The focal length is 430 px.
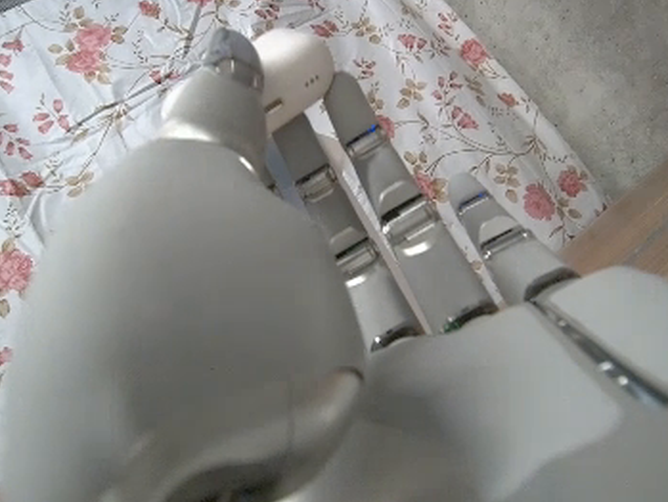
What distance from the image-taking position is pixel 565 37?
80.8 centimetres

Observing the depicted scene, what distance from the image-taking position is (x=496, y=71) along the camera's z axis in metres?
0.859

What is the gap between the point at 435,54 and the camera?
2.723ft

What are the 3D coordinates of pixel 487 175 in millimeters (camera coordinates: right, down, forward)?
(282, -129, 767)

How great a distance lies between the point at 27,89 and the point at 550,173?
3.025 feet

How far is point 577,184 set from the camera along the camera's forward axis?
0.782 meters

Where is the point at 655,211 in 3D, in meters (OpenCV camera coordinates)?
(0.405, -0.046, 0.521)

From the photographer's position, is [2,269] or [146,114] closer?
[2,269]

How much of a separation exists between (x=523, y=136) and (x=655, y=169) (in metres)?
0.229

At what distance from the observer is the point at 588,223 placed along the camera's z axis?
0.754 meters

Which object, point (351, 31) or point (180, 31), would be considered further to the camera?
point (351, 31)

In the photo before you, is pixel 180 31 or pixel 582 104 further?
pixel 582 104

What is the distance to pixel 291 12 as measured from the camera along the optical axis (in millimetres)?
815

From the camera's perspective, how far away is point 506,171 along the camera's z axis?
767 millimetres

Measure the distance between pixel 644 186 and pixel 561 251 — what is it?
0.536ft

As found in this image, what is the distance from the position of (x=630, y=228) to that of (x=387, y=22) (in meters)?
0.576

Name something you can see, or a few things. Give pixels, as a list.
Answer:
- case (301, 66)

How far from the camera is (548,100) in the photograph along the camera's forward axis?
91.4 centimetres
